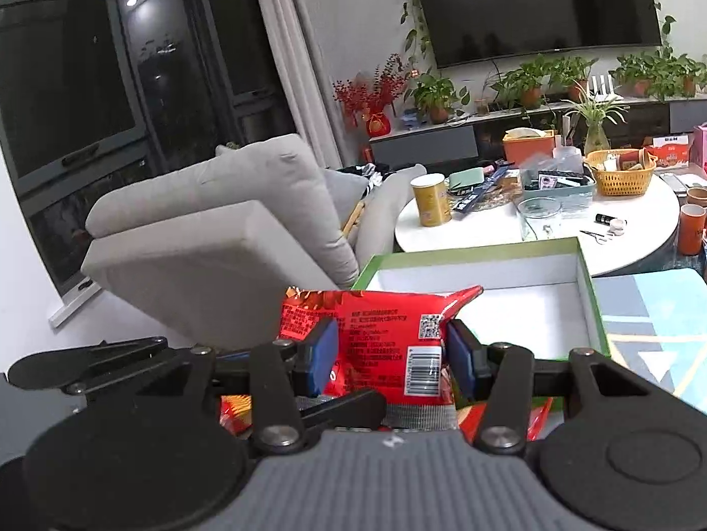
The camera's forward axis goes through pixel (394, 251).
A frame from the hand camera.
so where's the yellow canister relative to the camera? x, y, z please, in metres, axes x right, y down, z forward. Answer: (0.102, -0.094, 0.927)
